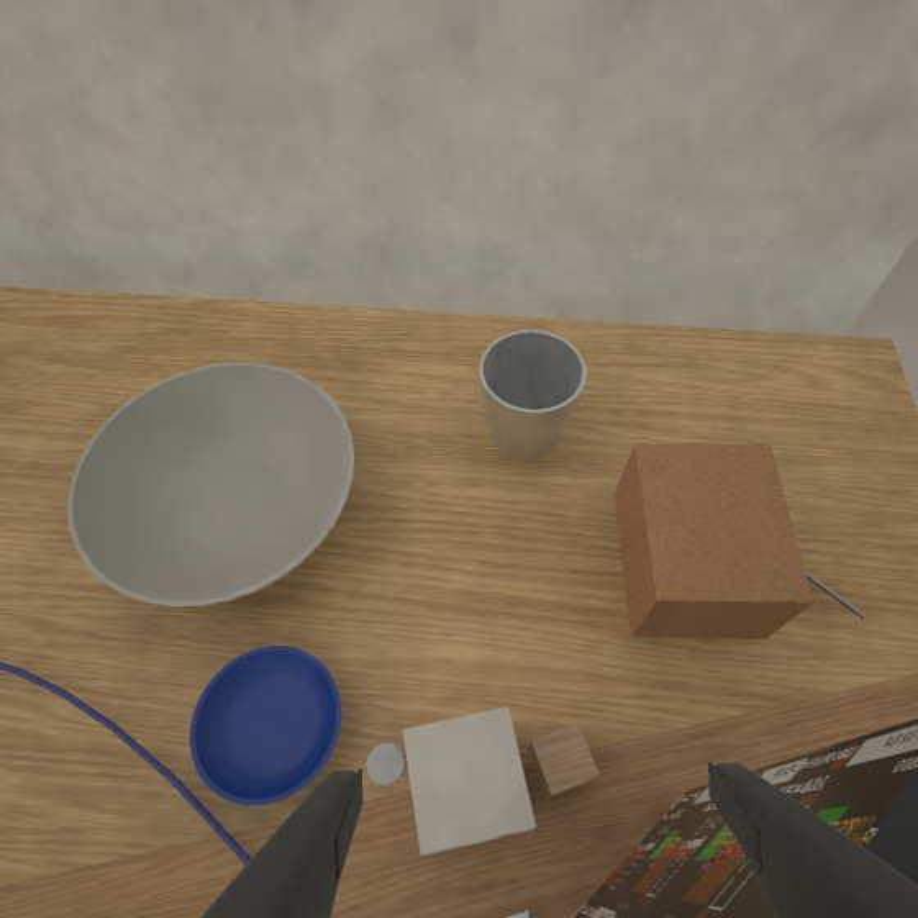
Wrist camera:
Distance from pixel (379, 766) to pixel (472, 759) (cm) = 7
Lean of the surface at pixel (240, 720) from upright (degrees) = 90
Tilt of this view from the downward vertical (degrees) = 32
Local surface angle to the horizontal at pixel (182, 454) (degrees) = 34
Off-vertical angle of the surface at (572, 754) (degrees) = 90
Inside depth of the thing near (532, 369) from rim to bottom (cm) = 7
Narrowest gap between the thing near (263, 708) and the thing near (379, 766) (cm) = 2
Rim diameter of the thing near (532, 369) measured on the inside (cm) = 6
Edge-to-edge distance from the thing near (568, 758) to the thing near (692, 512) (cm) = 7
